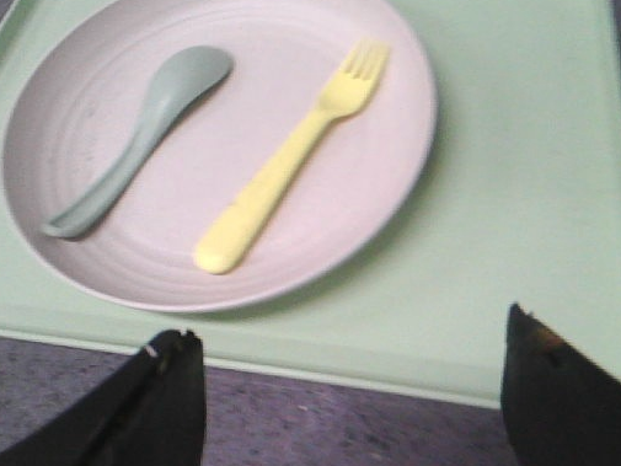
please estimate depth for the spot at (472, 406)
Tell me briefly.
About 25.1 cm.

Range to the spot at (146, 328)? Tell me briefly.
28.9 cm, roughly.

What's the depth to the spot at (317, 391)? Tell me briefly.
The camera is 26.4 cm from the spot at (317, 391).

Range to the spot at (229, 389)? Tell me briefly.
About 27.1 cm.

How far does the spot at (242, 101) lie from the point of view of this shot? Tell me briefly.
Somewhere near 34.7 cm.

